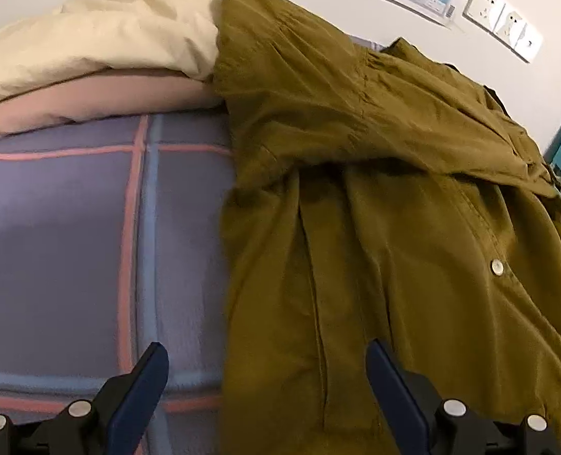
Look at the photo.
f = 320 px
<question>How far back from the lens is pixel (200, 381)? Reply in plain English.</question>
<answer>In camera coordinates, pixel (200, 381) has a depth of 11.3 centimetres.</answer>
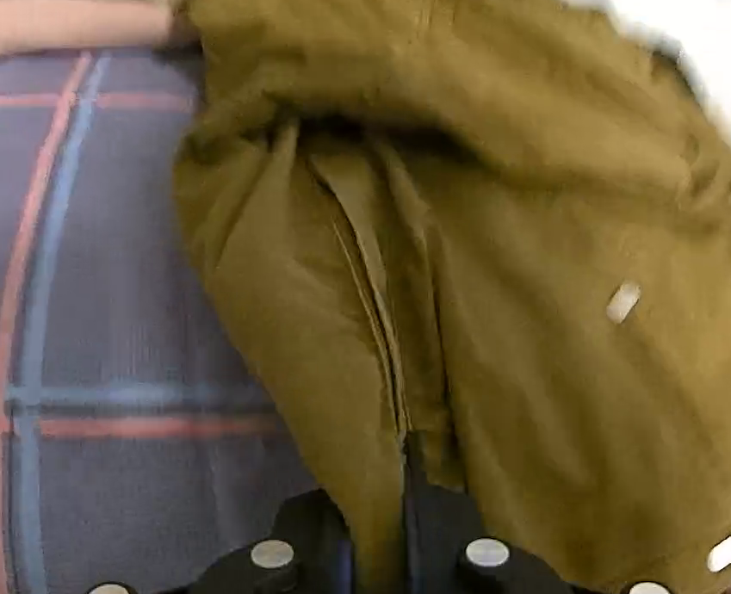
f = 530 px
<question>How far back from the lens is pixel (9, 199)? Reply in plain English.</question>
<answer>In camera coordinates, pixel (9, 199) has a depth of 16.4 centimetres.</answer>
